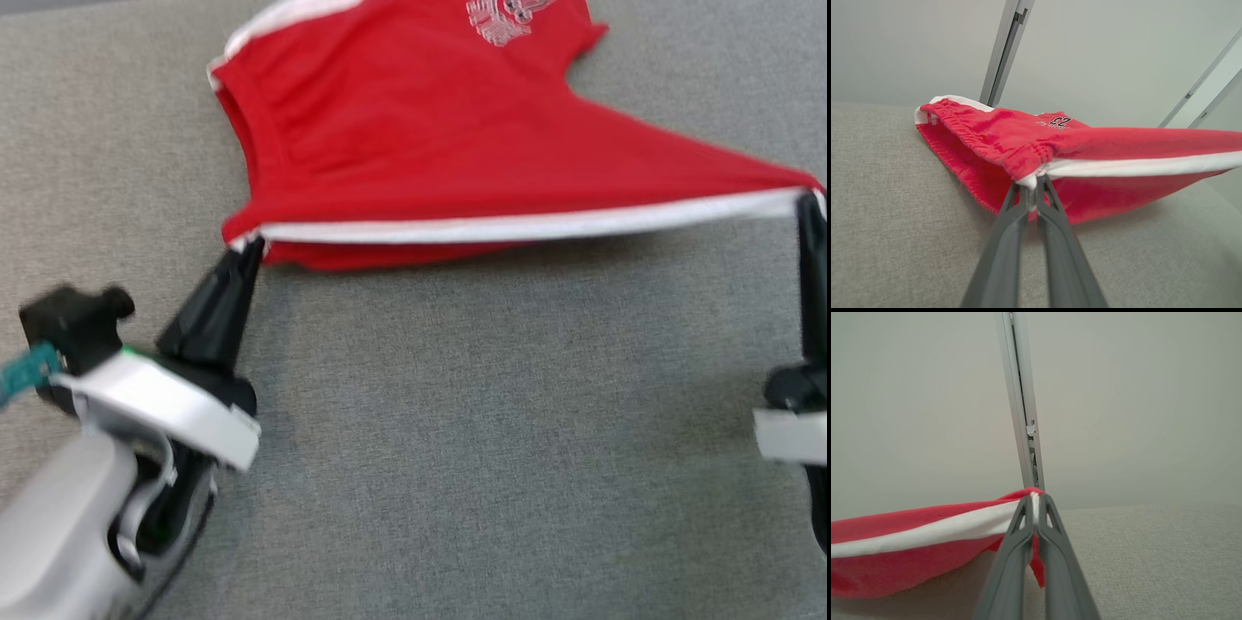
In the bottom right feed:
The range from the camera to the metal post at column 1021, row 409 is 61.7 centimetres.
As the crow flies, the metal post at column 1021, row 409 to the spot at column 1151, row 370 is 35.3 centimetres.
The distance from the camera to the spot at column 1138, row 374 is 55.8 centimetres.
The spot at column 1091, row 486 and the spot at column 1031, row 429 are 25.9 centimetres apart.
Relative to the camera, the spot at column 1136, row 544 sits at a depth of 27.4 centimetres.
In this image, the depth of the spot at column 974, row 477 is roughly 68.5 centimetres.
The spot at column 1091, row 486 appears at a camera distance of 66.9 centimetres.
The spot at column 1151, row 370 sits 55.2 centimetres from the camera.
